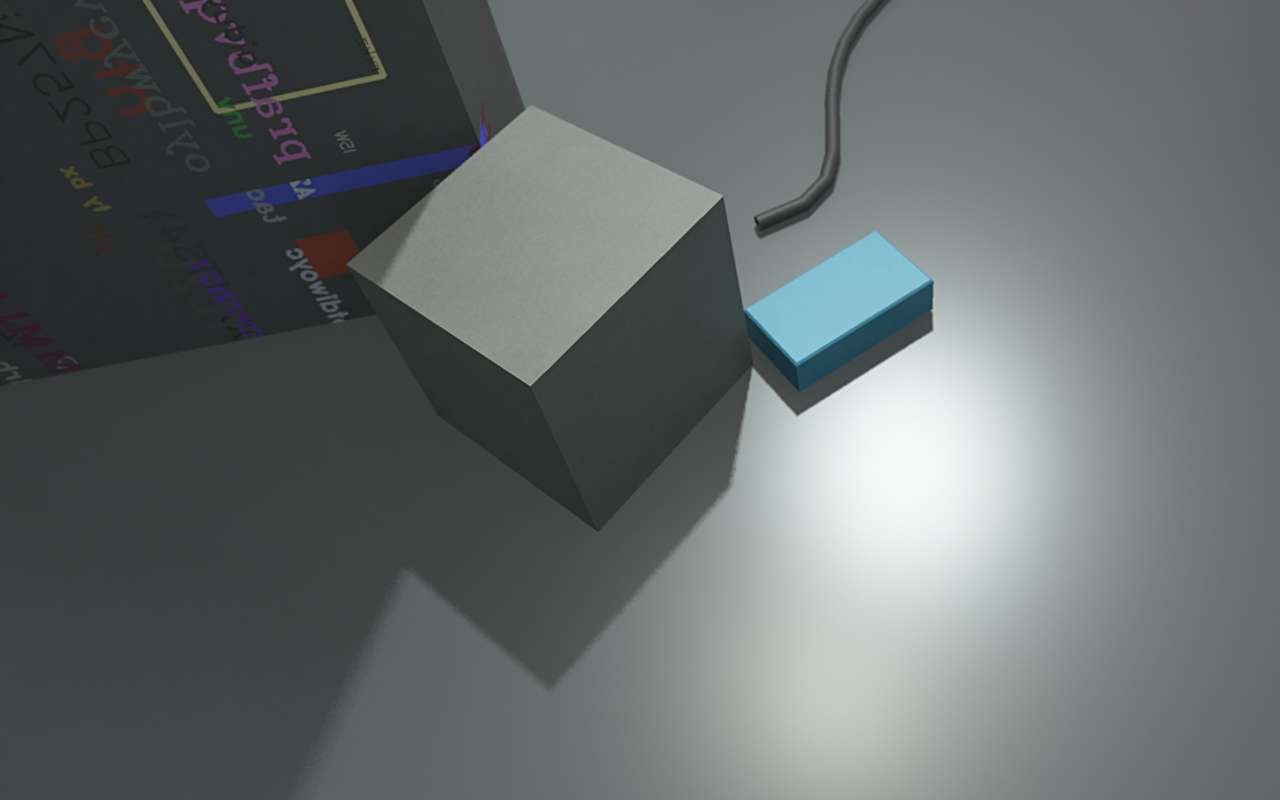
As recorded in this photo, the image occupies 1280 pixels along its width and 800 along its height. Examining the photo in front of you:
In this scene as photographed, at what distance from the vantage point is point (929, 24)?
28.8 centimetres

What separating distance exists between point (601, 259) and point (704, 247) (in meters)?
0.020

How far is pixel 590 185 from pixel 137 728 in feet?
0.449

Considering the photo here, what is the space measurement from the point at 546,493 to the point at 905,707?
82 millimetres

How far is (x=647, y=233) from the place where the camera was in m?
0.194

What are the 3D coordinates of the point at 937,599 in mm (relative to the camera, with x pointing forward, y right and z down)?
(197, 54, 36)

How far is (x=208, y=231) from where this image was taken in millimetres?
239

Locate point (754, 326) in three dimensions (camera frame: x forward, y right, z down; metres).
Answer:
(0.231, 0.024, -0.016)

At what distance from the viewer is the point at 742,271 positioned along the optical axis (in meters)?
0.251

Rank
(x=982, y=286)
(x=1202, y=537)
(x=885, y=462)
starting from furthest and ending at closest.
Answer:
(x=982, y=286), (x=885, y=462), (x=1202, y=537)

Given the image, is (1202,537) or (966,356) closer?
(1202,537)

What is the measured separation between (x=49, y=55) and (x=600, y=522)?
0.134 metres

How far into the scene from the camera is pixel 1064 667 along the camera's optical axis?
18.6cm

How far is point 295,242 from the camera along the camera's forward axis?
0.243m

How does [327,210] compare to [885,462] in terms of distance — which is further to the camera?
[327,210]

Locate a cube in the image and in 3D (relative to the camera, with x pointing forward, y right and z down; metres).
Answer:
(564, 308), at (0.187, -0.013, -0.016)

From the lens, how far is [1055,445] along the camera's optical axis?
0.690ft

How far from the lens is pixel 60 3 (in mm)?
193
